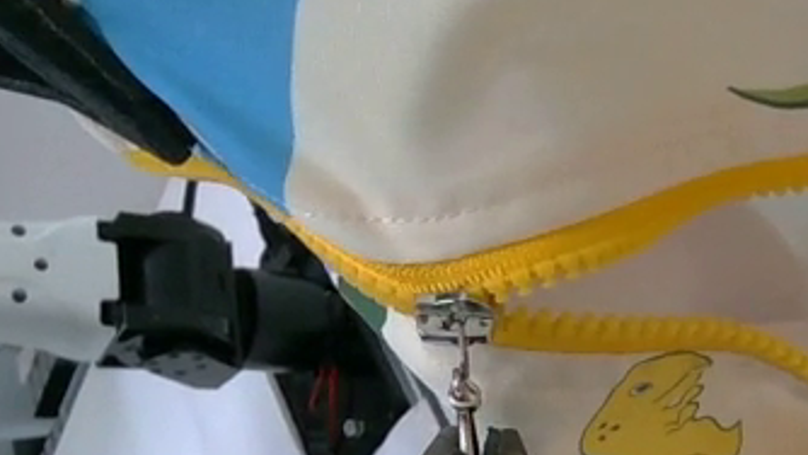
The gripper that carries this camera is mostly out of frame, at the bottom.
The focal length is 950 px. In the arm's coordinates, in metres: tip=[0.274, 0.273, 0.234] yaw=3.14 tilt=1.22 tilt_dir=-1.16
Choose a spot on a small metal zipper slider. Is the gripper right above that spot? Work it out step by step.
Small metal zipper slider: pixel (458, 320)
Going straight down, the gripper lands at: (613, 451)
Offset right in the image ~ 0.011 m (measured parallel to the ground, though from here the point appears left of the landing spot)
Offset up in the image ~ 0.017 m
Image right, in the arm's axes = (cos(yaw), sin(yaw)) = (cos(3.14), sin(3.14)) = (-1.000, 0.002)
Image up, in the arm's axes = (-sin(yaw), cos(yaw)) = (-0.002, -1.000)
Move = offset right * image right + offset up * image up = 0.011 * (-1.000, 0.002) + 0.017 * (-0.002, -1.000) = (-0.011, -0.017) m
New position = tip + move = (0.274, 0.273) + (-0.011, -0.017) = (0.263, 0.256) m
Distance to move = sqrt((-0.011)**2 + (-0.017)**2) = 0.02025 m
Lined up (within 0.02 m)? 0.02025 >= 0.02, so no
